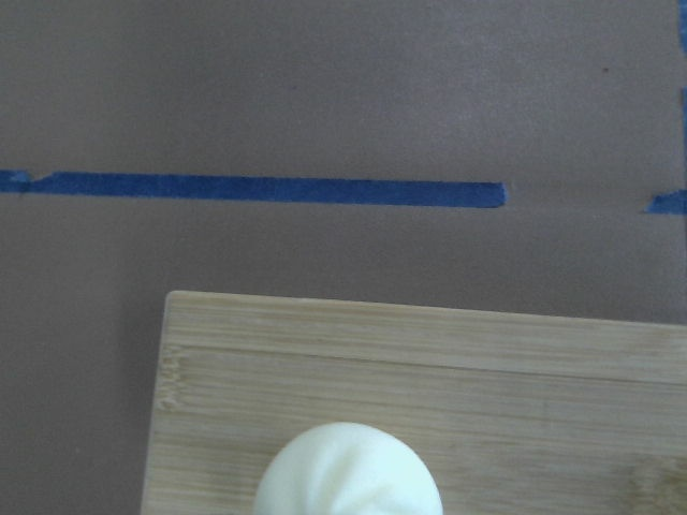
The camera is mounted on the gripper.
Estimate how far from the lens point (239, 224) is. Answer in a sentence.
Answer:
The estimated depth of point (239, 224) from the camera is 20.4 centimeters.
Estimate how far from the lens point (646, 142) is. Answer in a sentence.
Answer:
The estimated depth of point (646, 142) from the camera is 19.7 centimeters.
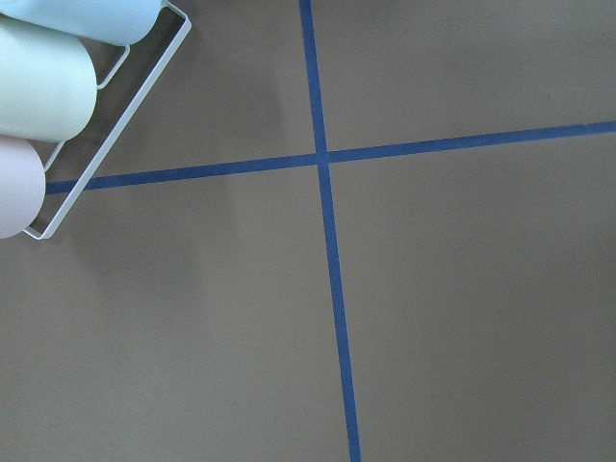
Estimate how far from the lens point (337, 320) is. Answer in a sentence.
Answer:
The estimated depth of point (337, 320) from the camera is 40.0 centimeters.
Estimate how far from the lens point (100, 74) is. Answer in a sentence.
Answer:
The estimated depth of point (100, 74) from the camera is 38.0 centimeters.
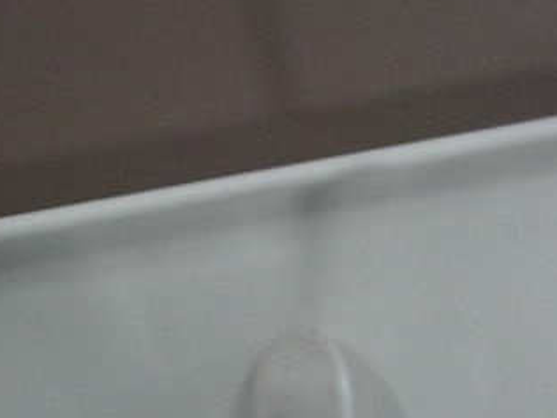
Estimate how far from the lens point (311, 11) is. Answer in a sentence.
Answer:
The estimated depth of point (311, 11) from the camera is 15.0 centimeters.
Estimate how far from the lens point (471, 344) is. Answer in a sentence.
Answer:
The estimated depth of point (471, 344) from the camera is 16.1 centimeters.
